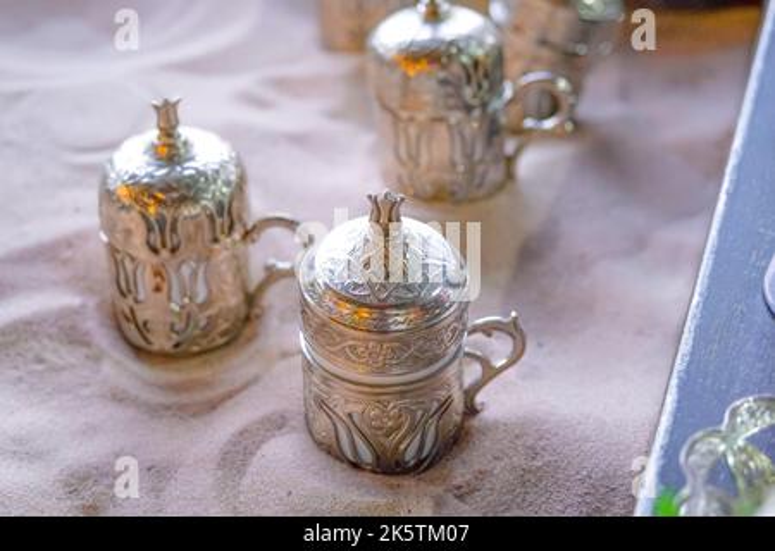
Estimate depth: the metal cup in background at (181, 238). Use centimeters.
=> 79.3
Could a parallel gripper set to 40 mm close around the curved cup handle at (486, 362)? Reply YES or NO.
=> YES.
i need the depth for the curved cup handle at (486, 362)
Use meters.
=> 0.769
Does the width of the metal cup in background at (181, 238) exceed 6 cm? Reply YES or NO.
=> YES.
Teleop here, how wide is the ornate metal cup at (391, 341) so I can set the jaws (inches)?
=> 3.2
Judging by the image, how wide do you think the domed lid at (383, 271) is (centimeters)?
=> 6.1
